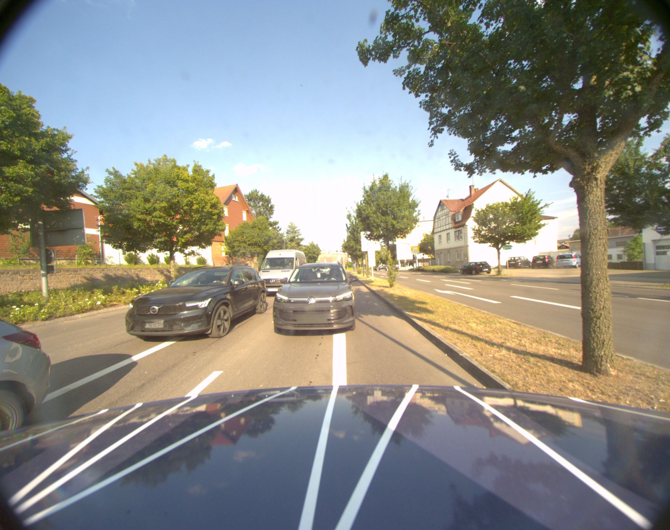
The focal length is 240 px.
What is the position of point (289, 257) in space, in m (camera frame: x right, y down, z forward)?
(-2.68, -0.60, 13.38)

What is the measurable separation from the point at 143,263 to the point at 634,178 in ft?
119

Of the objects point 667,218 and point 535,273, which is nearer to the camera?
point 667,218

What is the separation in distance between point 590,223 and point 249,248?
24569 mm

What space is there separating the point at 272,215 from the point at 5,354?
146 feet

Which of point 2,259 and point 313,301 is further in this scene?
point 2,259

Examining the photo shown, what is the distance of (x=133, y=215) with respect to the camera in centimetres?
1355

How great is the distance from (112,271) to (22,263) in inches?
178

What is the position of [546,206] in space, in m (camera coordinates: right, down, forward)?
(17.51, -5.06, 19.61)

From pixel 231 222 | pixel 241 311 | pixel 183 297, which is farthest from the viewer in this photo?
pixel 231 222

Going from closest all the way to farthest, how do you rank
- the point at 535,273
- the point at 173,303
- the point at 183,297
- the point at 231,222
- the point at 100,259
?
1. the point at 173,303
2. the point at 183,297
3. the point at 100,259
4. the point at 535,273
5. the point at 231,222

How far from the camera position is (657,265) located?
21320mm

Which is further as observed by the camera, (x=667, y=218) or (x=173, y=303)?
(x=667, y=218)

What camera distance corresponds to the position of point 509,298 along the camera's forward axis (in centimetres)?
1009

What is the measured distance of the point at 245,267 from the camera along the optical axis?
1353 inches

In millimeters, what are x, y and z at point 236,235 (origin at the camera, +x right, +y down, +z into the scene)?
(-10206, -3334, 24148)

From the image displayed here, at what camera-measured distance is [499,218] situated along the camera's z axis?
69.8 ft

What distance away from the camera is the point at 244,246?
23769 millimetres

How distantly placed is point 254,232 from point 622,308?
2455 cm

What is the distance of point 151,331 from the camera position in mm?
4426

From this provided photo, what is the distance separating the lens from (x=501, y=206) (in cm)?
2094

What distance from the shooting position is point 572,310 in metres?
7.38

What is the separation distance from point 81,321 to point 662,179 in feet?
77.7
